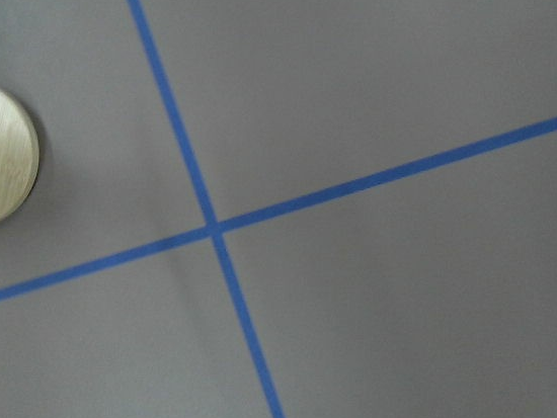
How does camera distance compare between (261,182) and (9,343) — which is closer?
(261,182)

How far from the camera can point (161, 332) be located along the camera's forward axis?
402 millimetres

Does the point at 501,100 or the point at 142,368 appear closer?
the point at 501,100

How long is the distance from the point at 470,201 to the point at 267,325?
0.190 metres

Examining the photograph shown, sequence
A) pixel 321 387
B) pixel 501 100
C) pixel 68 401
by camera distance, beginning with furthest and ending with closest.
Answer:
pixel 68 401 > pixel 321 387 > pixel 501 100

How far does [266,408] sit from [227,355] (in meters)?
0.055

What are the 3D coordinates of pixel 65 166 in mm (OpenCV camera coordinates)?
(-181, -36, 401)

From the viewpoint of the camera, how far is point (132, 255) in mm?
400

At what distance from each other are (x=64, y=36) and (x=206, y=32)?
12.2 centimetres

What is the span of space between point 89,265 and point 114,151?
0.329 ft

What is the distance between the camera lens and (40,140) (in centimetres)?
40.2

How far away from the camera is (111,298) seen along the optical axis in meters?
0.405

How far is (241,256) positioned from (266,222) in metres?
0.036

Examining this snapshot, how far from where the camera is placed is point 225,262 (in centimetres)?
39.2

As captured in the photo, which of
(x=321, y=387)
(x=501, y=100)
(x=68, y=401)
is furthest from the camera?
(x=68, y=401)

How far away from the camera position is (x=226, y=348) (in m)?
0.397

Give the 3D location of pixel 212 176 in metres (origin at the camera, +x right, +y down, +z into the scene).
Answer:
(-0.055, -0.027, 0.388)

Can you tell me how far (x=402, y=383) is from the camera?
1.258 ft

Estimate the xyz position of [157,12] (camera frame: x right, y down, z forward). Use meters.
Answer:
(-0.099, -0.161, 0.384)

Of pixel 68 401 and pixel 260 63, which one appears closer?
pixel 260 63

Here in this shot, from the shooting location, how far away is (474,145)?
0.363m

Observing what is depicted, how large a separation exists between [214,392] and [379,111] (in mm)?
269

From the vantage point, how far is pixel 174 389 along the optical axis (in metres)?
0.405
